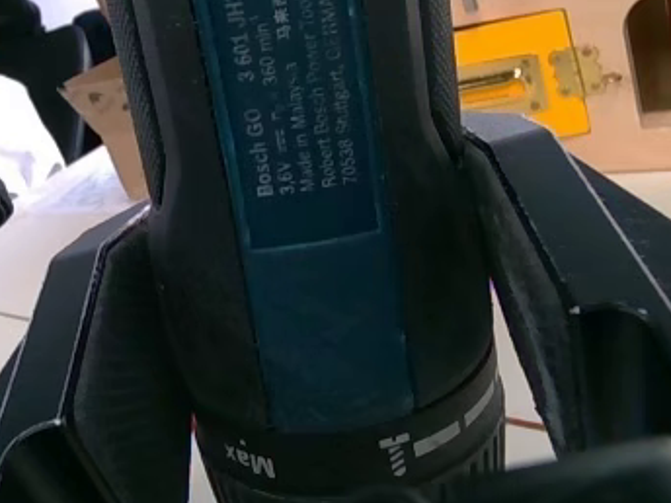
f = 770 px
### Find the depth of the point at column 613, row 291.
6.4 cm.

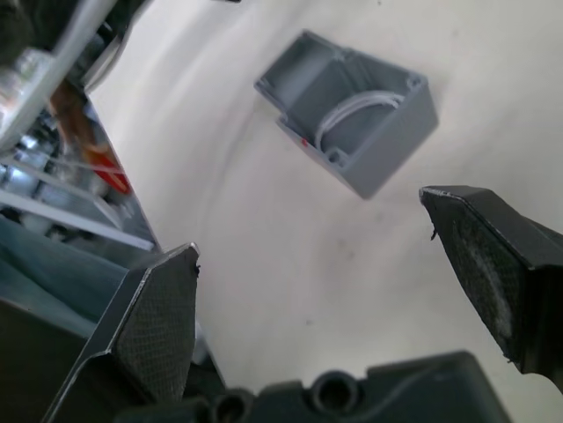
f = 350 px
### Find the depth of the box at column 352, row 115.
21.8 cm.

